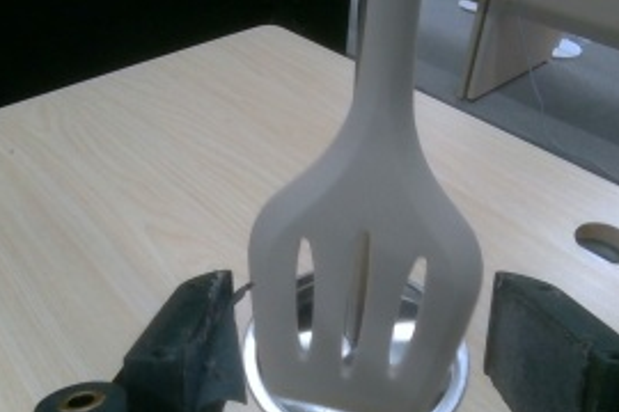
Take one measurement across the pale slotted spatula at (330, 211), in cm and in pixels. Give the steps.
True size ≈ 6.2 cm
Edge pixels: (262, 211), (457, 211)
Size in the image = 457 - 262 = 195 px
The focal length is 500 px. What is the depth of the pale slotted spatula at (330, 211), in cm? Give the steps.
Depth = focal length × true size / size in the image = 500 × 6.2 / 195 = 15.9 cm
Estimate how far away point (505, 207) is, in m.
0.441
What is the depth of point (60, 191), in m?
0.446
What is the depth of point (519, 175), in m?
0.473
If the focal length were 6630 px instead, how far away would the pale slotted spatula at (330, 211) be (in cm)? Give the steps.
Depth = focal length × true size / size in the image = 6630 × 6.2 / 195 = 210.8 cm
